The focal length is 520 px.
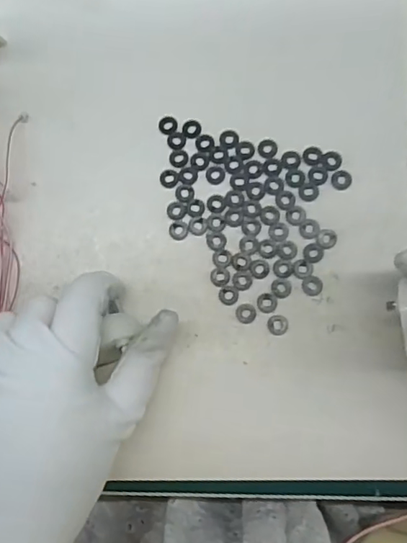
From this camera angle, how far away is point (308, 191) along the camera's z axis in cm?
30.1

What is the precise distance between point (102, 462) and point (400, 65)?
26.3cm

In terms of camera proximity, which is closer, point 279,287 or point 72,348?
point 72,348

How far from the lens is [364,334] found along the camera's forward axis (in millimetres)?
292

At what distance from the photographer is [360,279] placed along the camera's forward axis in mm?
295

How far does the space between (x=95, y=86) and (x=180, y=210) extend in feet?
0.298

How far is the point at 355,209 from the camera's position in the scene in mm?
302

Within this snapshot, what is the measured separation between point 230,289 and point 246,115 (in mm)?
98

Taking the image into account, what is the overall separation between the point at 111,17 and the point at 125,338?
0.191 m

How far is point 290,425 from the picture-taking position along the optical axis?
28.3 cm

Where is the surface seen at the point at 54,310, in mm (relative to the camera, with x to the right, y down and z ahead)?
(-72, 19, 242)

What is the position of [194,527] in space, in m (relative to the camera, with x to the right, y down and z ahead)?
(-0.006, 0.157, 0.317)

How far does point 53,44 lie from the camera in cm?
30.6

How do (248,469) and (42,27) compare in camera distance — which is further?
(42,27)

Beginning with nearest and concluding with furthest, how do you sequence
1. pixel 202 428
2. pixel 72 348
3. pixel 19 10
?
pixel 72 348, pixel 202 428, pixel 19 10

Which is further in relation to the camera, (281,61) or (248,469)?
(281,61)

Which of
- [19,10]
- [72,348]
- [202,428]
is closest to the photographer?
[72,348]

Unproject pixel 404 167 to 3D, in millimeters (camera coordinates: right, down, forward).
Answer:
(105, -55, 306)

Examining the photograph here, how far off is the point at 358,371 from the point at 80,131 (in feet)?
0.666

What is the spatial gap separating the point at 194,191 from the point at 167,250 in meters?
0.036

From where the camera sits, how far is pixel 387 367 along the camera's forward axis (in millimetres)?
291

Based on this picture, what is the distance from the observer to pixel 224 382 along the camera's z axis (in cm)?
28.3

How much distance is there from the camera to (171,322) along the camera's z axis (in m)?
0.263
